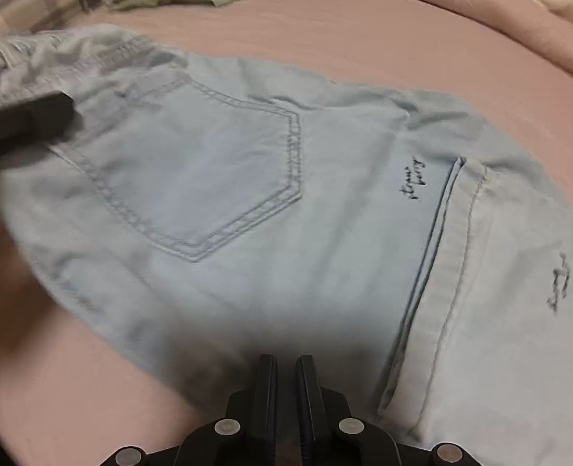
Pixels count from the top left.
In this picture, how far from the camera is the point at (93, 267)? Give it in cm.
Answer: 13.3
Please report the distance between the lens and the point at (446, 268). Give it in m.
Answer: 0.126
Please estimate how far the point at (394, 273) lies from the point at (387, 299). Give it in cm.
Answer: 1.3
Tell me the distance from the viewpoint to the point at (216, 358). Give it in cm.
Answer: 11.4
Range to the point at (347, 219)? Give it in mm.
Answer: 148
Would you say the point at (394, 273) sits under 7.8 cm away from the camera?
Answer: no
